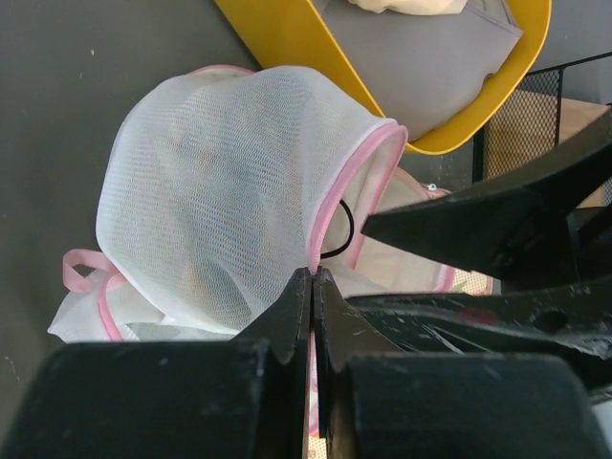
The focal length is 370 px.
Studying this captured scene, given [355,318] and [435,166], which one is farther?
[435,166]

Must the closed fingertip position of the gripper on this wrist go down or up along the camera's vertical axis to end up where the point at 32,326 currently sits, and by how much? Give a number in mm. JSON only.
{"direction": "down", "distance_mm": 46}

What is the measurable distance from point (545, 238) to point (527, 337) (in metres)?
0.073

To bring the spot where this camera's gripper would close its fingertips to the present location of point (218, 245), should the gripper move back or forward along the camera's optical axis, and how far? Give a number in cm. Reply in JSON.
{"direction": "forward", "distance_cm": 2.4}

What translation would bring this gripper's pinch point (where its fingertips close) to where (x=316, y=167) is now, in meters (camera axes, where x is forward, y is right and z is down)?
(0.002, 0.002, -0.044)

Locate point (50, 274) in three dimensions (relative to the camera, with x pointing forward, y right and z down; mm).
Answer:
(251, -177, 30)

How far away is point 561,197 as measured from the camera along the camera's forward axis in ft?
0.505

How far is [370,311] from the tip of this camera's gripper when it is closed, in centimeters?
2.7

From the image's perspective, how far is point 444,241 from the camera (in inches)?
7.31

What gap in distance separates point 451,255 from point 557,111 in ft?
0.886

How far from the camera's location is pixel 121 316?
0.223m

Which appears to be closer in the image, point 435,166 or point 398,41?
point 398,41

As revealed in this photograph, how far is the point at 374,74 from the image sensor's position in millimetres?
264

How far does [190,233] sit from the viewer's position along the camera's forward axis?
0.182 meters

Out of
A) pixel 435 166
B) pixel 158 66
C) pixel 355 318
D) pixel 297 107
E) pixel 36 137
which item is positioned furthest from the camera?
pixel 435 166

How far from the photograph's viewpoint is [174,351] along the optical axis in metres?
0.034

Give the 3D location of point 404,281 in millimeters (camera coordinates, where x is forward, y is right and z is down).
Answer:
(241, 61, 33)

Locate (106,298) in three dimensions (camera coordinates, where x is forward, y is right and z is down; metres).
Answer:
(0.216, -0.119, 0.040)

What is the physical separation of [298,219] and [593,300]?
4.01 inches

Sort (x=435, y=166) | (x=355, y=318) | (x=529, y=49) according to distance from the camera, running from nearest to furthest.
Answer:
(x=355, y=318), (x=529, y=49), (x=435, y=166)

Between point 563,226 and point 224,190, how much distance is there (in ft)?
0.503

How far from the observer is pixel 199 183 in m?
0.180

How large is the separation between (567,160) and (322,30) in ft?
0.452

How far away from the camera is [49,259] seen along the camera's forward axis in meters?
0.250

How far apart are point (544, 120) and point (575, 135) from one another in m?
0.386

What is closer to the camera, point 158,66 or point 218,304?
point 218,304

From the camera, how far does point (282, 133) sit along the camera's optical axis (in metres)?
0.165
